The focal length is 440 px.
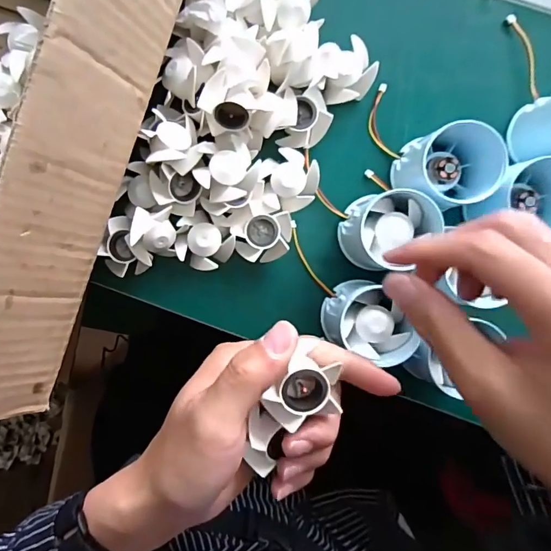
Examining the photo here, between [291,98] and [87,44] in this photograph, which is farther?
[291,98]

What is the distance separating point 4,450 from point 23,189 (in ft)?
3.468

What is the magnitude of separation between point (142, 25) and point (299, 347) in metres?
0.200

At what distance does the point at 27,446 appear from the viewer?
3.365 ft

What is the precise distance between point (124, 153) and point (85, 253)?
0.220ft

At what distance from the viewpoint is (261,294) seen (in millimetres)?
335

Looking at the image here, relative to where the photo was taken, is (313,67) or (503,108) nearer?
(313,67)

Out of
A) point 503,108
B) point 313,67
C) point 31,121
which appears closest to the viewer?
point 31,121

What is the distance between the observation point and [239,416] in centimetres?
20.8

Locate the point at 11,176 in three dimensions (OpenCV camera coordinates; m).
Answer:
(-0.132, -0.049, 0.198)

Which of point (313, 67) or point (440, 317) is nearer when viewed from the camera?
point (440, 317)

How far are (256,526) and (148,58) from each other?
40.4 centimetres

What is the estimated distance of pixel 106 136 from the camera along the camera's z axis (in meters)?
0.240

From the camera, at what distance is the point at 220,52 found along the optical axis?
27.9 cm

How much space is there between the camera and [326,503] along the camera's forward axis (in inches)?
19.16

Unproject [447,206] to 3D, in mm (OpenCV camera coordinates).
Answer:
(105, -45, 297)

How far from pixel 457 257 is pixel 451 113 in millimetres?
171

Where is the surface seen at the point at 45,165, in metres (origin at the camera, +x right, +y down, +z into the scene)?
(-0.121, -0.058, 0.211)

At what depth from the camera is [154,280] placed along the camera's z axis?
32.5 cm

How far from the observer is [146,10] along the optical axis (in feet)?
0.772

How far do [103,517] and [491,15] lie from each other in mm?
422

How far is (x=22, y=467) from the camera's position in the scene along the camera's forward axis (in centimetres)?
101.2

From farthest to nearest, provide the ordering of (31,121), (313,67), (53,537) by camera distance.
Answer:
1. (313,67)
2. (53,537)
3. (31,121)
